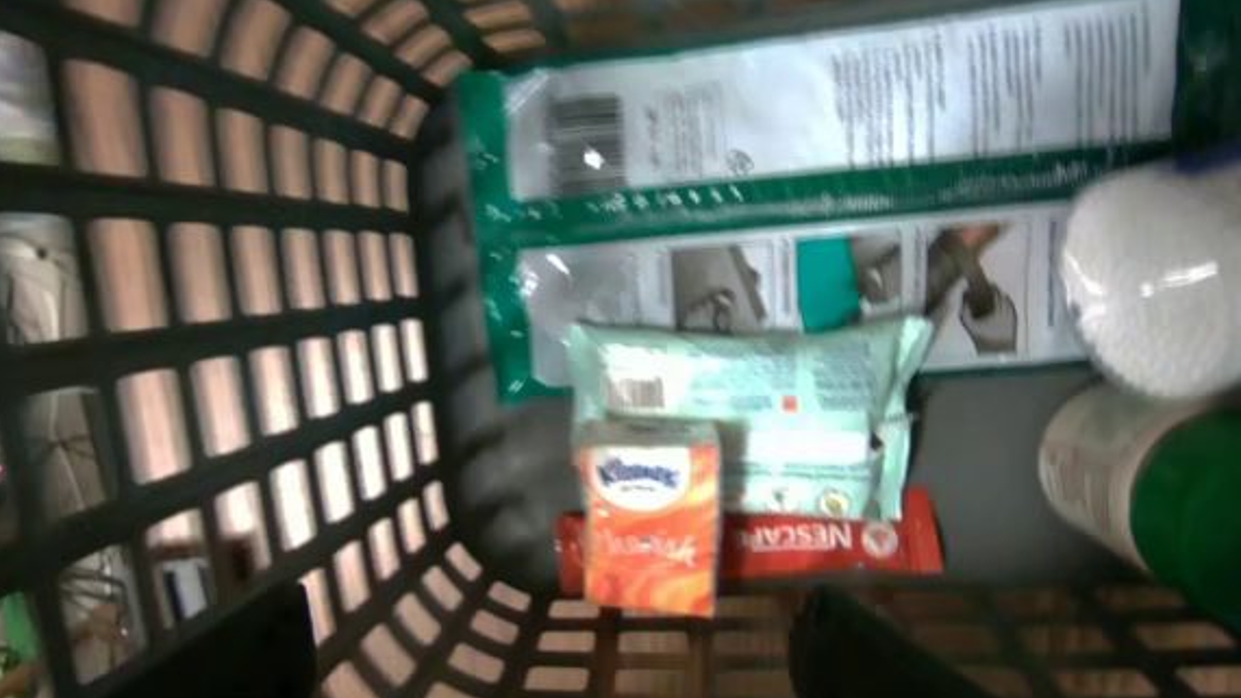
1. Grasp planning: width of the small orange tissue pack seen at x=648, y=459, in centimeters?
4.9cm or so.
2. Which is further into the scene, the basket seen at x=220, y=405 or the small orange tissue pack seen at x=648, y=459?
The small orange tissue pack.
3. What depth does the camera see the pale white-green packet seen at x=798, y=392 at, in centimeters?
Approximately 26.5cm.
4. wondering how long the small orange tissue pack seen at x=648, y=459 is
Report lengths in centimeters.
close to 7.4cm
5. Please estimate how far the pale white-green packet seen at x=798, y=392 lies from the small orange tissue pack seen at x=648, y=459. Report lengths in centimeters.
That's roughly 6.3cm.
